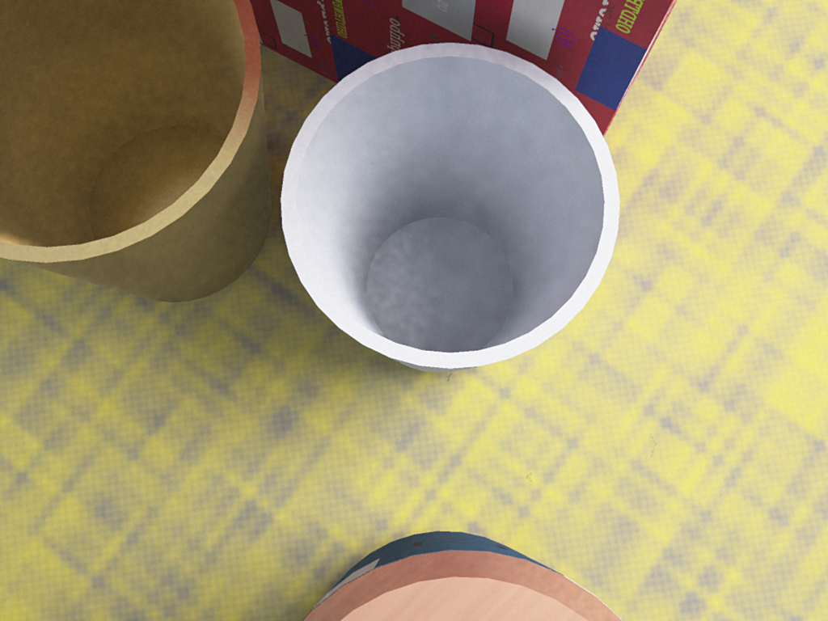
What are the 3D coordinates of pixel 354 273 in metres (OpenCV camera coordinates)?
(-0.016, -0.010, 0.259)

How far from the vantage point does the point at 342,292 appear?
22.8cm

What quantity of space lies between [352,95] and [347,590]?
0.327 ft

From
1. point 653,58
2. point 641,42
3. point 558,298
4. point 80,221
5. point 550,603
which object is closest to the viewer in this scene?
point 550,603

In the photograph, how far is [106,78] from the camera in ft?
0.847

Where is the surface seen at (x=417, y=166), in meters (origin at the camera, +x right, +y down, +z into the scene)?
(0.001, -0.037, 0.249)

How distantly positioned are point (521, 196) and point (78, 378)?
0.135 meters

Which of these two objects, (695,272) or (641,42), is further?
(695,272)

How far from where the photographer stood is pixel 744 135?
0.291 m

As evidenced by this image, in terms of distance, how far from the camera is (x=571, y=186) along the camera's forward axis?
216 mm

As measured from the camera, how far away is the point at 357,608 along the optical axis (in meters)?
0.160

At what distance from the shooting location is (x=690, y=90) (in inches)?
11.56

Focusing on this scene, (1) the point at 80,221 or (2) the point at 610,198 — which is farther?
(1) the point at 80,221

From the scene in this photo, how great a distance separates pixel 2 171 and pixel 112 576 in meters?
0.112

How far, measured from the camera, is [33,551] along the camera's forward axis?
0.268 meters

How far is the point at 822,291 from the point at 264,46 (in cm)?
18.0

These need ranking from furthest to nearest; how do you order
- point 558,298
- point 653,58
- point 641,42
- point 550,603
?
1. point 653,58
2. point 558,298
3. point 641,42
4. point 550,603

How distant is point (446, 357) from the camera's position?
0.625 ft

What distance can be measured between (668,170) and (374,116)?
4.36 inches

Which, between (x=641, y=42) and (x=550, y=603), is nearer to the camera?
(x=550, y=603)

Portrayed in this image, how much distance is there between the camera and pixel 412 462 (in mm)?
273

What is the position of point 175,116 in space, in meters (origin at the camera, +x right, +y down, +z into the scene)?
(-0.069, -0.056, 0.282)
